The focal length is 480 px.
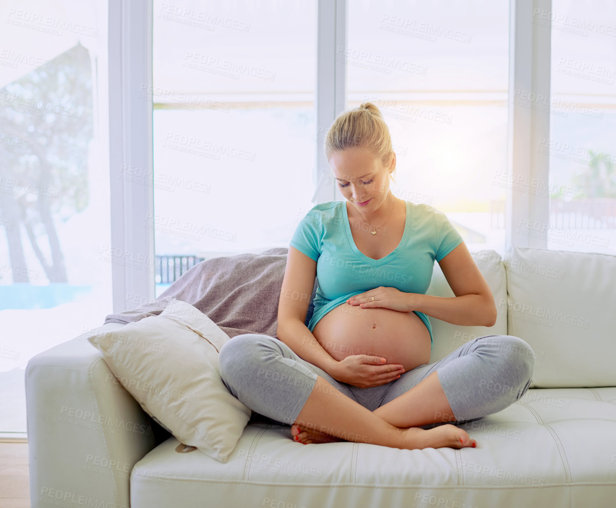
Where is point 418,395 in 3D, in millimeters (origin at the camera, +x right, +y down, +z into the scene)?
(261, 334, 1136)

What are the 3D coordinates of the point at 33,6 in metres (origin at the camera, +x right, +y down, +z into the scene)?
(-1.26, -1.13, 2.20)

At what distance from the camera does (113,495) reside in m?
1.01

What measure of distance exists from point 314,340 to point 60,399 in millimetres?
640

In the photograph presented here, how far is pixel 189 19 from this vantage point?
2.23m

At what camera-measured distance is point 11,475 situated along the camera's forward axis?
5.70 feet

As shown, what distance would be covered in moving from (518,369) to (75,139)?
81.8 inches

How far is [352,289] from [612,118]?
1.63 meters

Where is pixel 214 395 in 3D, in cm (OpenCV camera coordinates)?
(-21, 32, 109)

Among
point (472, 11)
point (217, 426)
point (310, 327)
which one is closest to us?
point (217, 426)

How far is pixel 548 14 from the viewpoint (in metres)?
2.16

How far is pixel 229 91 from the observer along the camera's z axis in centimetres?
224

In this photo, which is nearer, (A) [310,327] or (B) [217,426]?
(B) [217,426]

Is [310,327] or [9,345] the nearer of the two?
[310,327]

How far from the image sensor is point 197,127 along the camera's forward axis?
226 cm

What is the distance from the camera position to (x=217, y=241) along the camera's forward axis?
2.29 meters

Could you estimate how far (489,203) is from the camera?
7.32ft

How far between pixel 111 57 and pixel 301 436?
1.93 m

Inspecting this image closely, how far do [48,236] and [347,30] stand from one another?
1678 mm

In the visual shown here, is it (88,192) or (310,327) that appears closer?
(310,327)

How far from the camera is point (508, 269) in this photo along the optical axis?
5.58ft

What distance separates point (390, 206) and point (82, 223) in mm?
1512

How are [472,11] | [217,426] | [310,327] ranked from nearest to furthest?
[217,426]
[310,327]
[472,11]
